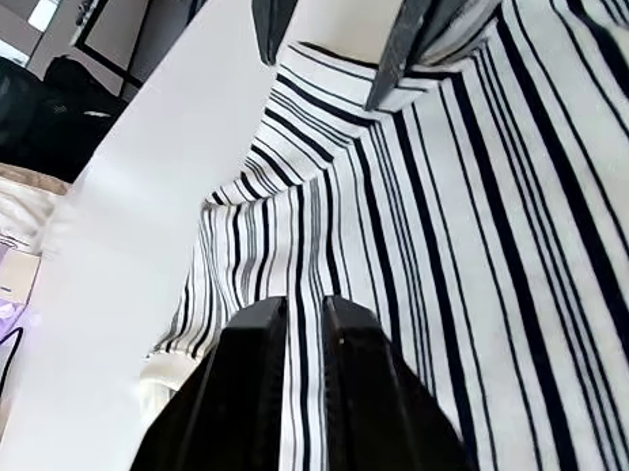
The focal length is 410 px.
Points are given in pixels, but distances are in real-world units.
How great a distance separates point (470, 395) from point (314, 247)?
94 millimetres

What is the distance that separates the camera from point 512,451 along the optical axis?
9.4 cm

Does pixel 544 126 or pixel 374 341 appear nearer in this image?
pixel 374 341

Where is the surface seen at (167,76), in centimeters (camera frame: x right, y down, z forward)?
(-16.1, -17.2, 48.3)

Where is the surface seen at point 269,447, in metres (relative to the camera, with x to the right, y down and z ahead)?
(-0.007, 0.032, 0.058)

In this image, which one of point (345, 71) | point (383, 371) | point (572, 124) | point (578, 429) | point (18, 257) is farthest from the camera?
point (18, 257)

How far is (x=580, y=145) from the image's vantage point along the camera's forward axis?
4.65 inches

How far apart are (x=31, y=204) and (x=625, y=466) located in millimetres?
1039

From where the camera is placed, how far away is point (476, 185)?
0.138 meters

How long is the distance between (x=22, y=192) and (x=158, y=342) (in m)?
0.828

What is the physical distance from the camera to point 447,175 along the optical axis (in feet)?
0.484

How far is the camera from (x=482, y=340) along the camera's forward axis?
0.114 meters

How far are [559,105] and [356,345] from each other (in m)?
0.103

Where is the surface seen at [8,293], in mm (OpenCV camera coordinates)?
(-445, 86, 596)

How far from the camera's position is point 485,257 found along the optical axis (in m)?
0.124

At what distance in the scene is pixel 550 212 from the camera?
11.5 cm

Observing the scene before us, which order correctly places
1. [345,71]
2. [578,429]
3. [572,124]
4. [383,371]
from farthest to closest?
[345,71]
[572,124]
[578,429]
[383,371]

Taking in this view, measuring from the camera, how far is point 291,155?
22.2cm

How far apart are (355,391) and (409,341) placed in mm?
73

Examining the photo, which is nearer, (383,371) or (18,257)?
(383,371)

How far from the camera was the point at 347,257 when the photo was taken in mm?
166

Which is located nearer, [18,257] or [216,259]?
[216,259]

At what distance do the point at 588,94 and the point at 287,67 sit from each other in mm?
144
